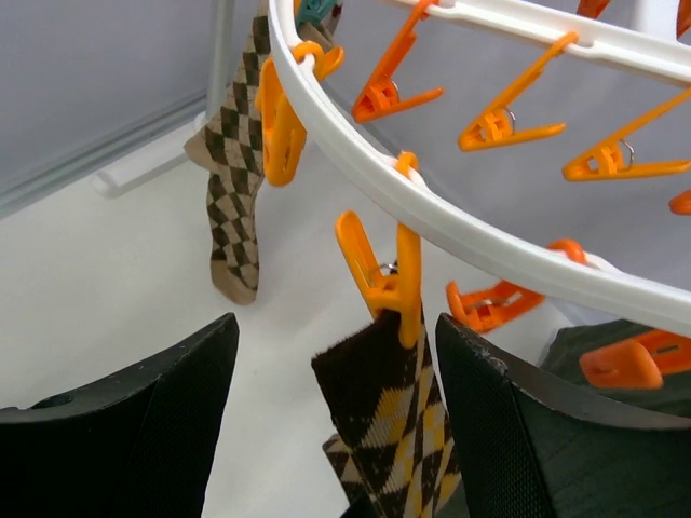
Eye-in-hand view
**Along the approach axis only, how far from the fingertips to the clip located at <394, 291>? Use a full sentence.**
For the fingertips to be even with the clip located at <394, 291>, the arm must advance 0.5 cm.

**How far off is the sock located at <380, 389> from whoever took this picture? Use a full sentence.**
The image puts the sock located at <380, 389> at a depth of 16.1 cm.

**If you want to line up with the clip located at <394, 291>, is it a left or a right move? Use a full sentence.**
To reach the clip located at <394, 291>, the hand has to go right.

**Does the sock located at <380, 389> appear on the left or right relative to the tool tip? Use a full sentence.**
Relative to my fingers, the sock located at <380, 389> is on my right.

